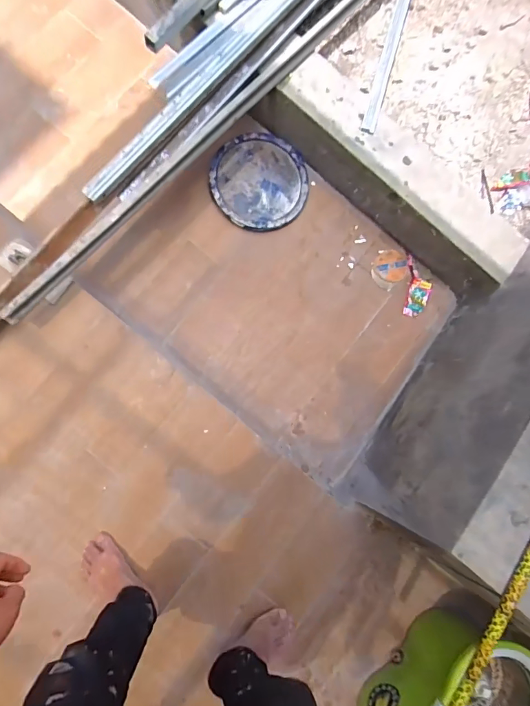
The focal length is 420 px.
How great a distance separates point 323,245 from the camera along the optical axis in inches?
54.06

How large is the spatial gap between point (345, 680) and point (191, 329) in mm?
1028

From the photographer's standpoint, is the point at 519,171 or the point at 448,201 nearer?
the point at 448,201

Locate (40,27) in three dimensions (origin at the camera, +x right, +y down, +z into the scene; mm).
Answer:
(-700, -1010, 1295)

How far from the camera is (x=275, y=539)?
3.661ft

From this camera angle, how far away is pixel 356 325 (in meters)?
1.353

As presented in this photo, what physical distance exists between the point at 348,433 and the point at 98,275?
0.888 metres

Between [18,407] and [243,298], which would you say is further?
[243,298]

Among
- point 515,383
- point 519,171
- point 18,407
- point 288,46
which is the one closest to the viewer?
point 515,383

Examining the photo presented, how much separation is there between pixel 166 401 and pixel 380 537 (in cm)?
67.9

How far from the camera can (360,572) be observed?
1147 millimetres

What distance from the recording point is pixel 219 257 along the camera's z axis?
128.7cm

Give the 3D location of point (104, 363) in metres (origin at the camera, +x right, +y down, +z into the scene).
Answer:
(-0.406, 0.028, 1.054)

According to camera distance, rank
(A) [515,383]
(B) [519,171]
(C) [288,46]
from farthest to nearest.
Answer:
(B) [519,171], (C) [288,46], (A) [515,383]

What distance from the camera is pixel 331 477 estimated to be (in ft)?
4.260

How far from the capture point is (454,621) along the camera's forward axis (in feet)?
3.788

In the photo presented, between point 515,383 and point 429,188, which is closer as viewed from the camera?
point 515,383

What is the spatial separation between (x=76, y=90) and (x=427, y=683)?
194.2cm

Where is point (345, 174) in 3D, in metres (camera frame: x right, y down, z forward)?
(0.245, -0.545, 1.319)

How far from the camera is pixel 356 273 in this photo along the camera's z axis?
1377 mm

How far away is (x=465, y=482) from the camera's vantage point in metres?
0.877

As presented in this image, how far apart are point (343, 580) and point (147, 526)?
1.773 ft

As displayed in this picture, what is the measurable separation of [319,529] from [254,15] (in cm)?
140.4
